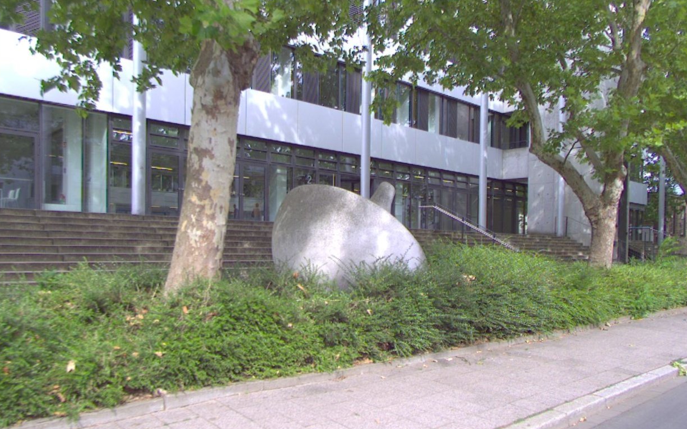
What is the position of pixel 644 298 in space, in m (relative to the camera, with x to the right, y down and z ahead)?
(6.13, 1.67, 11.72)

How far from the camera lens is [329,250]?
750 centimetres

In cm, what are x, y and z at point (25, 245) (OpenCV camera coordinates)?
(-601, 55, 1013)

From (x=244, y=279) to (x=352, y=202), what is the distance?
1.91m

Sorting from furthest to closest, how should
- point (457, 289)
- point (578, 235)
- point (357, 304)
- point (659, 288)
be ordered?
point (578, 235) → point (659, 288) → point (457, 289) → point (357, 304)

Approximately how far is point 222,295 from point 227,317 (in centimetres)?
21

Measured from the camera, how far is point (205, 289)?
5.20 m

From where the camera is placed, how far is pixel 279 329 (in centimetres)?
537

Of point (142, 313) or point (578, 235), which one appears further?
point (578, 235)

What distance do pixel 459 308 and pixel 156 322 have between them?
13.3 ft

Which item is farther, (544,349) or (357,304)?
(544,349)

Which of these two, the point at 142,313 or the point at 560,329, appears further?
the point at 560,329

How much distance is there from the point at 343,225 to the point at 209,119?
8.76 feet

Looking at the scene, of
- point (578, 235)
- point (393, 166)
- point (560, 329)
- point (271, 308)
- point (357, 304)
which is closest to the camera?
point (271, 308)

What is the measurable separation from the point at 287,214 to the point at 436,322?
8.32ft

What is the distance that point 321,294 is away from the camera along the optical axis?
687cm

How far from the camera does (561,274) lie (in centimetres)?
1007

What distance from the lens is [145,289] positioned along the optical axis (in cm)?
589

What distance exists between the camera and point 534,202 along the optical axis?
104ft

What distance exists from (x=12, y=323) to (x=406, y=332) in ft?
13.8

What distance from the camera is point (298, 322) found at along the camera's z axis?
18.3 feet

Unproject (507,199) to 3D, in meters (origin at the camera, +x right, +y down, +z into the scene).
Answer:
(10.88, -0.95, 37.94)

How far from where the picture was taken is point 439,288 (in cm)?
708
